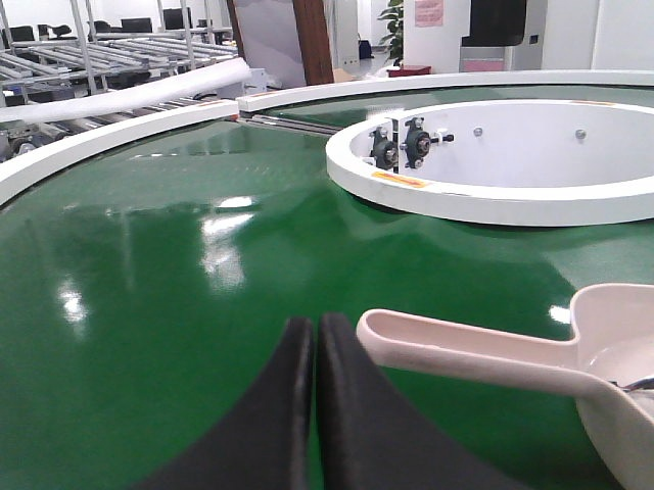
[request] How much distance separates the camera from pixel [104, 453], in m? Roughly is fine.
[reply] The camera is 0.31 m from pixel [104, 453].
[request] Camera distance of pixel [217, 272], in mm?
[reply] Maybe 526 mm.
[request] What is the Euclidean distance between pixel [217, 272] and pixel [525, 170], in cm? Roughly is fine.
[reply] 81 cm
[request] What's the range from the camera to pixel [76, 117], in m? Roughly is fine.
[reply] Approximately 1.70 m.
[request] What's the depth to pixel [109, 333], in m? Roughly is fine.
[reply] Depth: 0.43 m.
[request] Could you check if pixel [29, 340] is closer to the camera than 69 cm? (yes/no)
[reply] Yes
